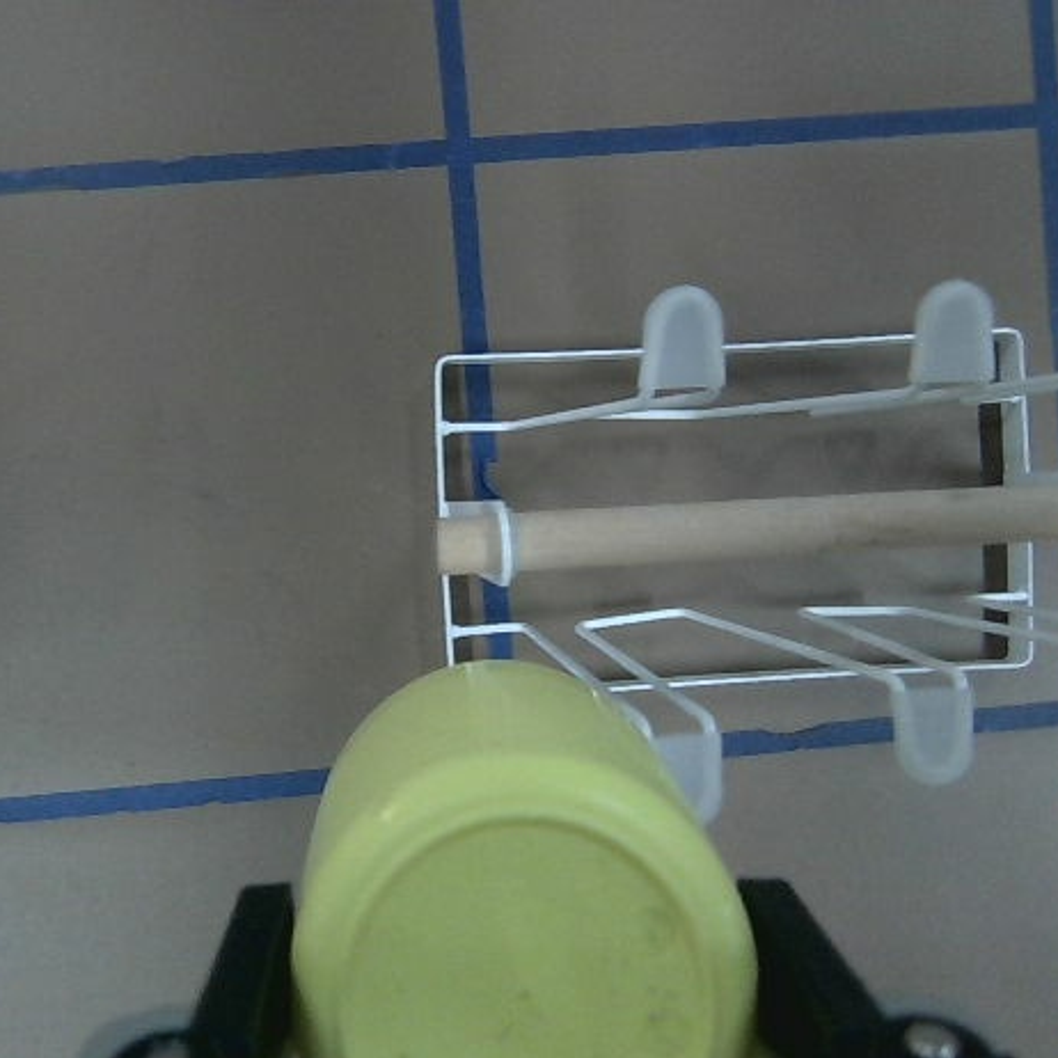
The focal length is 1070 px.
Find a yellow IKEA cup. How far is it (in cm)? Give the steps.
Position in the image: (523, 926)
Opposite edges: (305, 880), (729, 880)
Apparent size = 729 - 305 = 424 px
Actual size ≈ 5.3 cm
Distance = focal length × actual size / apparent size = 1070 × 5.3 / 424 = 13.4 cm
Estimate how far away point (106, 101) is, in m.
0.403
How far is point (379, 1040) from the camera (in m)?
0.130
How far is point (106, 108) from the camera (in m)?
0.403
